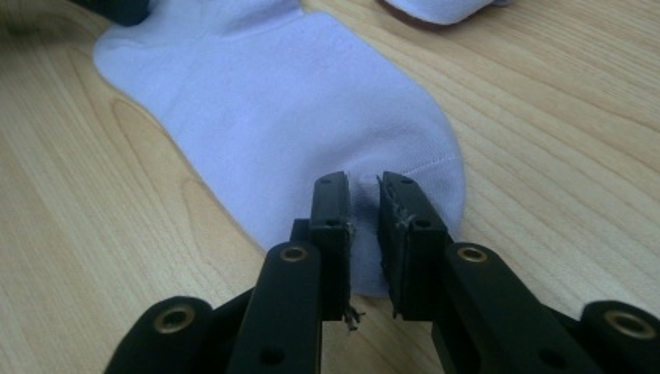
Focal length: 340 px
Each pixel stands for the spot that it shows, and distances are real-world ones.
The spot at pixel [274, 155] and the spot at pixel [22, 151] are 12cm apart.
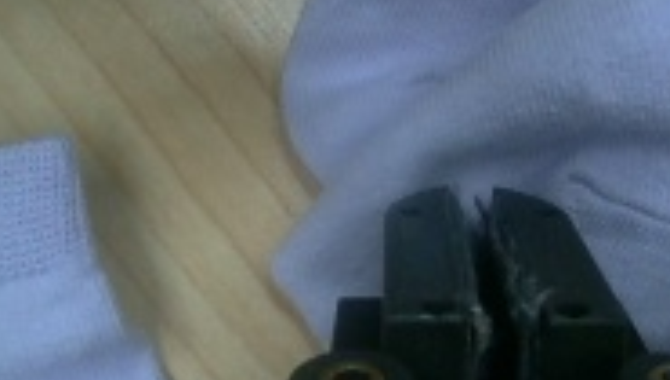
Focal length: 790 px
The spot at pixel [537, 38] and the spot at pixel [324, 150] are 3cm apart.
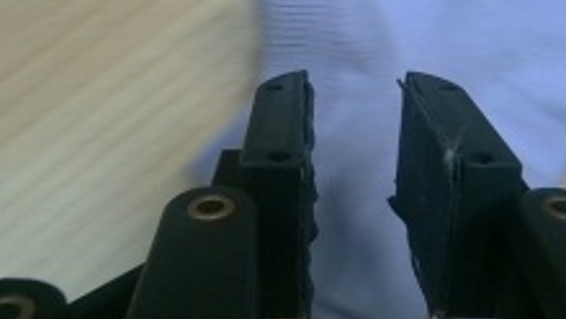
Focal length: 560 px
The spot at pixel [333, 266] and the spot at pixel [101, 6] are 10cm apart.
